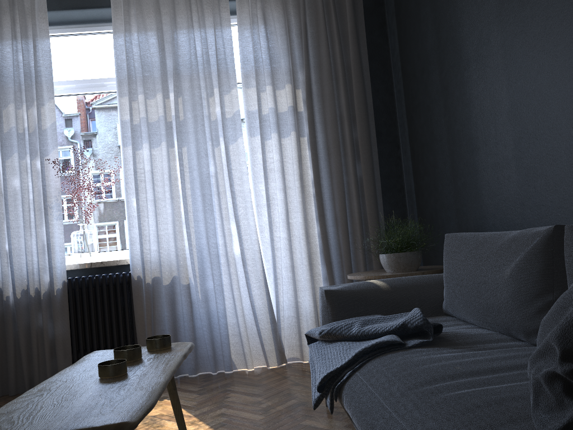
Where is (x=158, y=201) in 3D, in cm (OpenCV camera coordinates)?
(-89, -15, 345)

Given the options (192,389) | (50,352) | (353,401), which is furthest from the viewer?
(50,352)

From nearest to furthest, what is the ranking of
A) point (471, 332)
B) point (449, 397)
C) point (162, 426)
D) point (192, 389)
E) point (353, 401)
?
point (449, 397)
point (353, 401)
point (471, 332)
point (162, 426)
point (192, 389)

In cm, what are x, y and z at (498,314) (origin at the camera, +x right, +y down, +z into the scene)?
(73, 32, 171)

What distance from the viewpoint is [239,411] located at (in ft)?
8.29

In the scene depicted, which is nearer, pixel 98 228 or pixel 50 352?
pixel 50 352

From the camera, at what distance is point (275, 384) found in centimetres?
297

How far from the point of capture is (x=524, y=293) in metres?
1.60

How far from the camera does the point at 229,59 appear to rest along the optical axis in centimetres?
358

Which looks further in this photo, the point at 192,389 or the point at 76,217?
the point at 76,217

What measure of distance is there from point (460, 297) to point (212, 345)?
193cm

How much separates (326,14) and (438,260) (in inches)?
76.9

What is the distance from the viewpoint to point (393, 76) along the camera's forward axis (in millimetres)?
3846

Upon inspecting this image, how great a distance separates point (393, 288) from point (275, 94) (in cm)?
180

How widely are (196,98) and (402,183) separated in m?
1.65

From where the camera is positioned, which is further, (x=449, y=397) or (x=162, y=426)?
(x=162, y=426)

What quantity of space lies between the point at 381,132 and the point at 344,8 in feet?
3.12

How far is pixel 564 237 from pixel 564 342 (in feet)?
2.35

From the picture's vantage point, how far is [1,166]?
3418mm

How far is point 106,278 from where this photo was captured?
137 inches

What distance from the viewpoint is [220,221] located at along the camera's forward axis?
3.48m

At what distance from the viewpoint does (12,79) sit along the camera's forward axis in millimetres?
3465

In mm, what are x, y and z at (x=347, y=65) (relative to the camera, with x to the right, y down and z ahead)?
(449, -1161, 3668)
